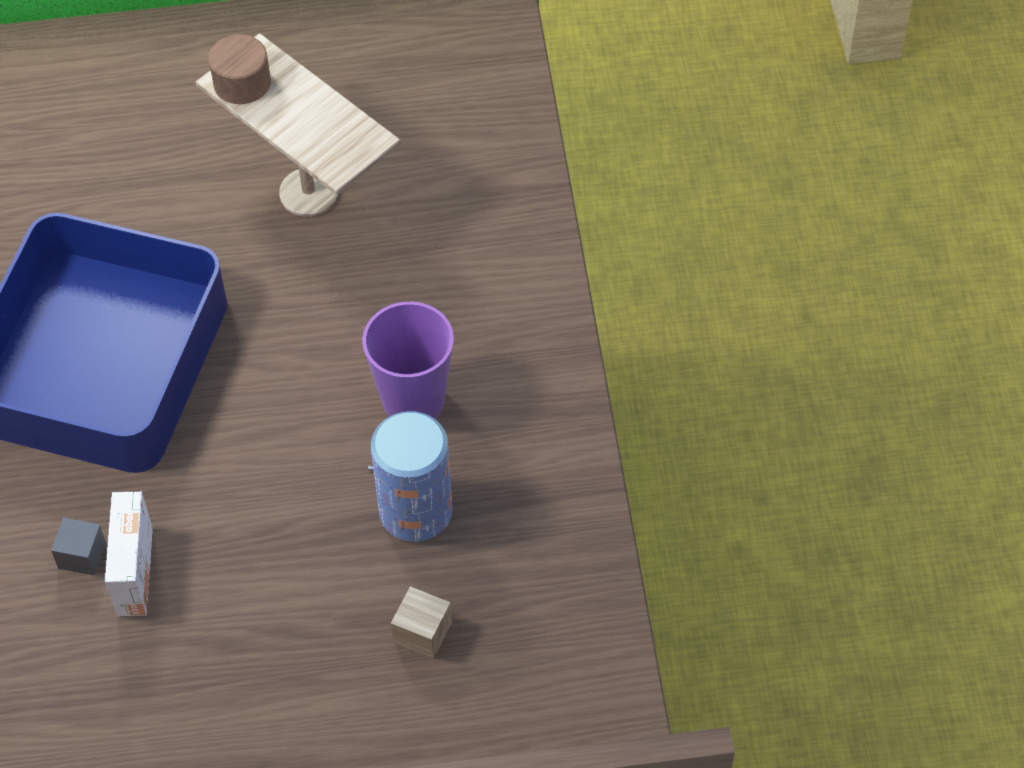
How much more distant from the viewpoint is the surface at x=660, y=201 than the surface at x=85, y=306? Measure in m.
1.05 meters

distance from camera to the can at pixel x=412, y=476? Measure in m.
1.90 meters

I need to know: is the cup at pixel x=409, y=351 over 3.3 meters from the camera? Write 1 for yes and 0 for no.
0

